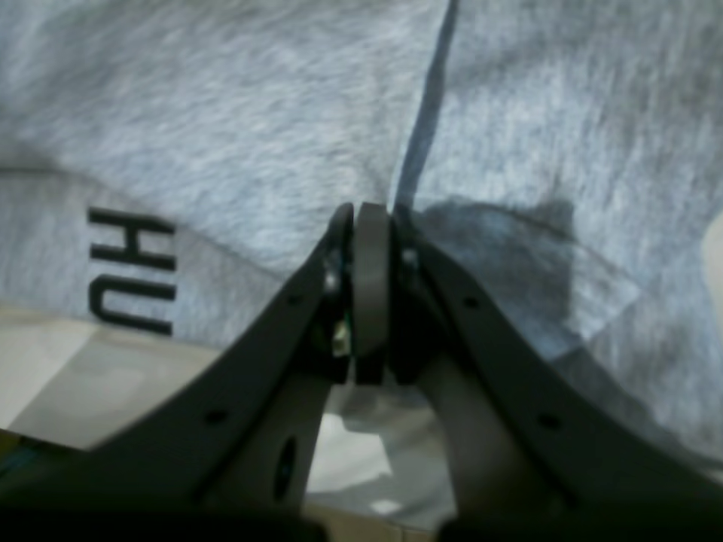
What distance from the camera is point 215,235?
14.2 centimetres

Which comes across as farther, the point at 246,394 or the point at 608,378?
the point at 608,378

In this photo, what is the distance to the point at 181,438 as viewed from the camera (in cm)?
5.4

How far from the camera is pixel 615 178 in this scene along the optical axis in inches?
4.37

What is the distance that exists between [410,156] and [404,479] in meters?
0.133

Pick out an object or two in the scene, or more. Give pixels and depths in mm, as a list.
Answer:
- lettering (134,288): 170 mm

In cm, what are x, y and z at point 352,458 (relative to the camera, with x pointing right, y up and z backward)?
(-0.4, -8.0, -17.7)

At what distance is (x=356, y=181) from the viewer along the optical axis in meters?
0.129

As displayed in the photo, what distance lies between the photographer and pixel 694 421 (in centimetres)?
12.2

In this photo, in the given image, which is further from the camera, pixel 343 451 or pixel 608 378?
pixel 343 451

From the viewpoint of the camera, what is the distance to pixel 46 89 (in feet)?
0.488

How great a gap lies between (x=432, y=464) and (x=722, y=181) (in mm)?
138

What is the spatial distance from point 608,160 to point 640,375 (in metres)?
0.065

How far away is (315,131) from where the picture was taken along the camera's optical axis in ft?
0.424

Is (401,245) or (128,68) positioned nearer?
(401,245)

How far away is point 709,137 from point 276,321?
117mm

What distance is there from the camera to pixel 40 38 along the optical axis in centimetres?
14.8

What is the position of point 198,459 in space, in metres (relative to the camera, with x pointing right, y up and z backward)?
(-0.020, -0.023, -0.051)
